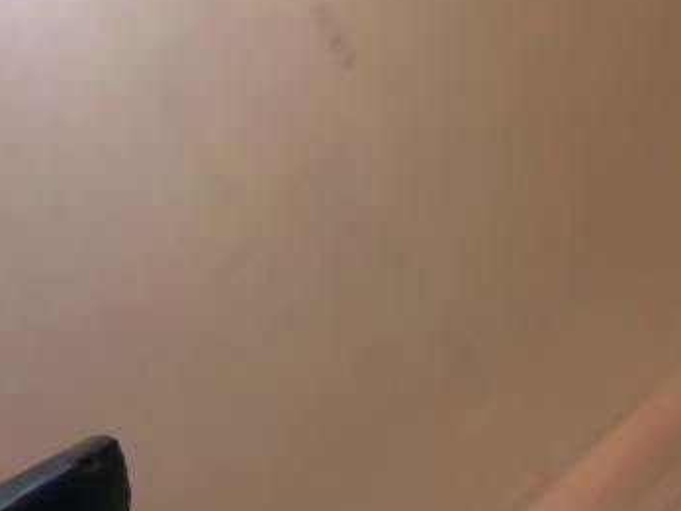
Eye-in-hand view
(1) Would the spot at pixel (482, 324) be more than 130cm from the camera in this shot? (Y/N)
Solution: N
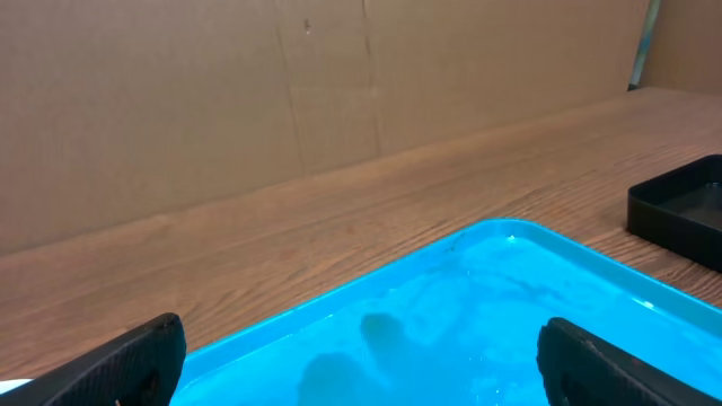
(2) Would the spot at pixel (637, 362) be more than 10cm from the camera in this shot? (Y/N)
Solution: N
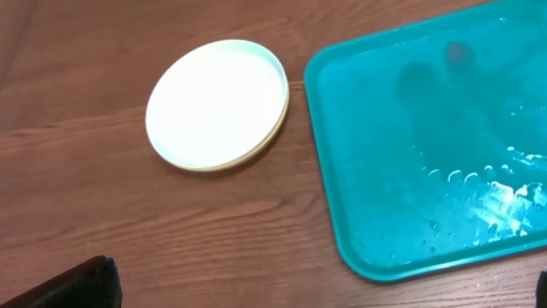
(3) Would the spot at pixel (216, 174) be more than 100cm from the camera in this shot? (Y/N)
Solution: N
